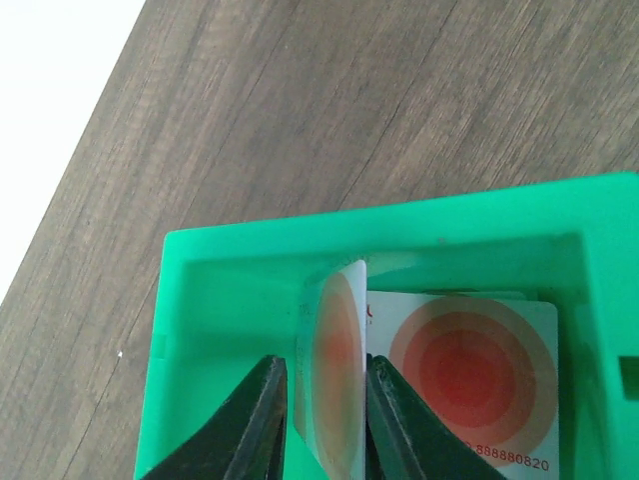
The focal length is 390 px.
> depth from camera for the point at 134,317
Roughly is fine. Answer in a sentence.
Seen from the camera, the point at 134,317 lies at a depth of 24 cm.
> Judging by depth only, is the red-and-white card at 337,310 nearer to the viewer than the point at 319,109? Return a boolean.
true
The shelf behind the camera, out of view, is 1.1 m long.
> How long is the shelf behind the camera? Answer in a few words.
1.1 m long
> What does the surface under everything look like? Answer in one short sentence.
It is a brown surface with a wood grain.
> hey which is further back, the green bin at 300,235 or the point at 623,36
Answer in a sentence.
When the green bin at 300,235 and the point at 623,36 are compared by camera distance, the farther is the point at 623,36.
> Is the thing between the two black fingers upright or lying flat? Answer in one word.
Upright
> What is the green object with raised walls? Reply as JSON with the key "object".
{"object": "bin"}
